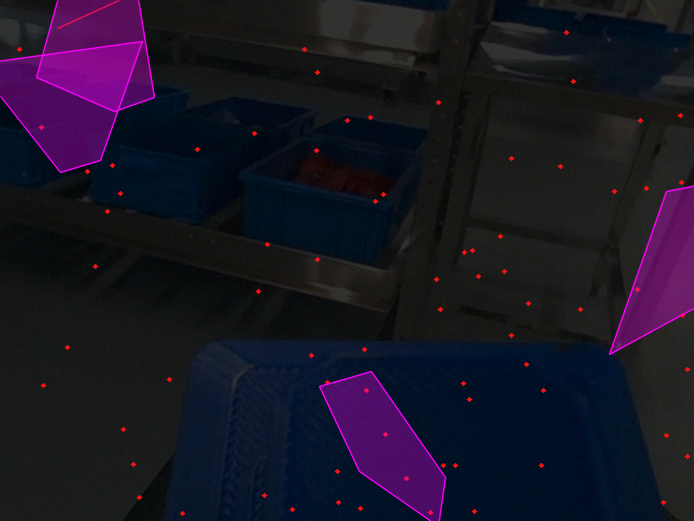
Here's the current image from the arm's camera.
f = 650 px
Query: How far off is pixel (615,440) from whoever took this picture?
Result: approximately 6.6 centimeters
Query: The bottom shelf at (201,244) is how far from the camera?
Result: approximately 153.2 centimeters
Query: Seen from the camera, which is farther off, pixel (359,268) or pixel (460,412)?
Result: pixel (359,268)
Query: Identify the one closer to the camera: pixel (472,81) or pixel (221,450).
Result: pixel (221,450)
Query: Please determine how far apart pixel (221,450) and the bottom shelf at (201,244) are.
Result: approximately 150.6 centimeters
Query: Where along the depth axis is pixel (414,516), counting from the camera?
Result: approximately 6.3 centimeters
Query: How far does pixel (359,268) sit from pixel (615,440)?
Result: approximately 137.6 centimeters
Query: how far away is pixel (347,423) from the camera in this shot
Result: approximately 6.6 centimeters
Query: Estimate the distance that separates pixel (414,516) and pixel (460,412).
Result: approximately 1.2 centimeters
